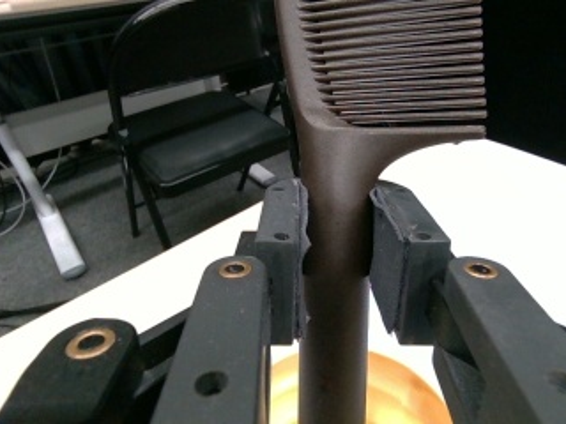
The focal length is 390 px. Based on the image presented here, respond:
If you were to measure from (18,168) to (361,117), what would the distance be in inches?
59.86

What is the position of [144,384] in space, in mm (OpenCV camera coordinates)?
(-23, 29, 65)

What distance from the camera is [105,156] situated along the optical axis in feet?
6.06

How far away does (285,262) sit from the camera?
7.9 cm

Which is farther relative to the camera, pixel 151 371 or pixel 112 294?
pixel 112 294

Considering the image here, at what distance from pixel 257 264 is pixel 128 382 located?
0.03 m

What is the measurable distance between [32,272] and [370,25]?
1.46m

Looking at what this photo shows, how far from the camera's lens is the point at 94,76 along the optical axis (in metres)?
1.65

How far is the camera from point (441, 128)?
0.312ft

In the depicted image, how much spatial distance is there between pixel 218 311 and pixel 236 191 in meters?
1.50

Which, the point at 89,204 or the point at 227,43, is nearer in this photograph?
the point at 227,43

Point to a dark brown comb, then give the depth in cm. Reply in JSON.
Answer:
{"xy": [377, 80], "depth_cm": 9.8}

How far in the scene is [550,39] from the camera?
0.84 m

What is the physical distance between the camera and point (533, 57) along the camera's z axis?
890 mm

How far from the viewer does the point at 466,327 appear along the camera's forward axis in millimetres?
63

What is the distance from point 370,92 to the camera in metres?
0.10

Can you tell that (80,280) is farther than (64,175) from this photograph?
No

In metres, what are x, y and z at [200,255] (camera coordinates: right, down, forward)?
(-0.075, 0.040, 0.361)
